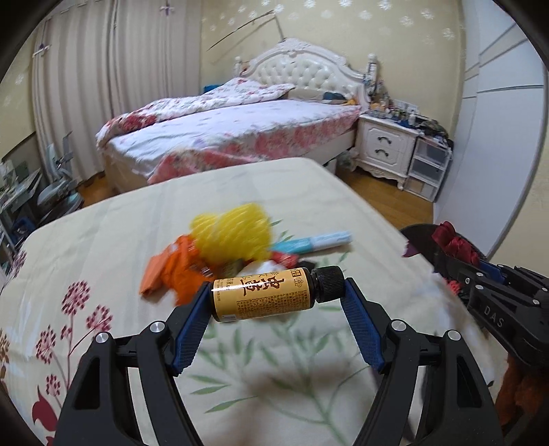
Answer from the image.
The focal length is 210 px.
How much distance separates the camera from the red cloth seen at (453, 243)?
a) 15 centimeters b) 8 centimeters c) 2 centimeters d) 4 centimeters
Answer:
a
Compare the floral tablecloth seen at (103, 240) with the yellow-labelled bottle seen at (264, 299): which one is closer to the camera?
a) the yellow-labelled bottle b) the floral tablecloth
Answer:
a
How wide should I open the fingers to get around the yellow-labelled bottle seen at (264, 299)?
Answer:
2 centimeters
